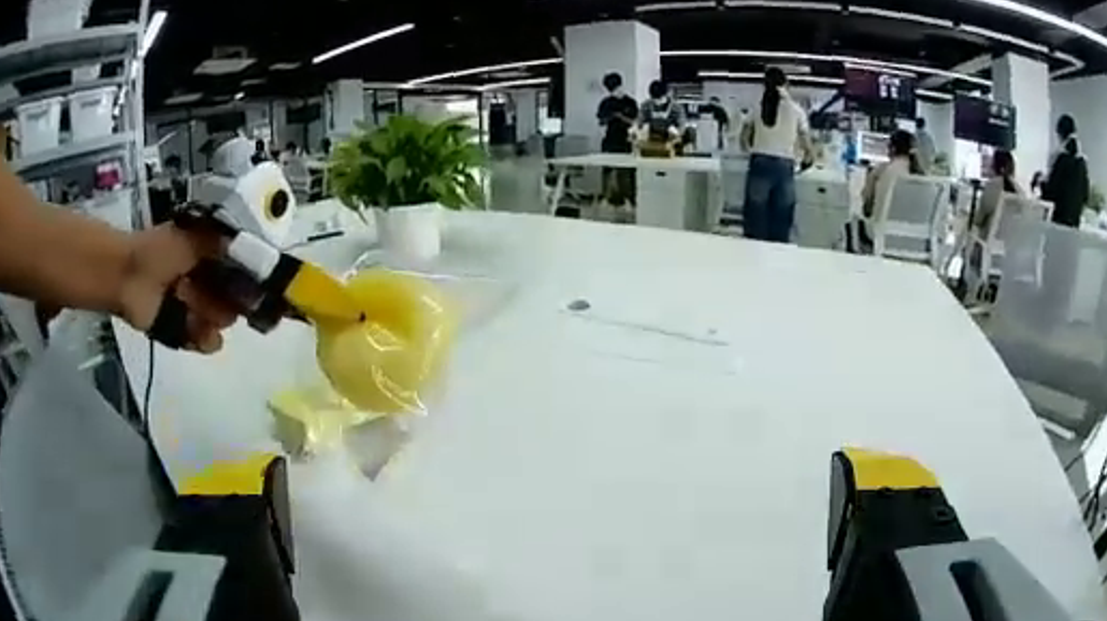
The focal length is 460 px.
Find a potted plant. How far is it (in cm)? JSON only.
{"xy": [411, 168], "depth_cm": 86.0}
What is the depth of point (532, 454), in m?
0.377
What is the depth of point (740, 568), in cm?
24.1
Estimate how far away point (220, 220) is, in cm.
23.7
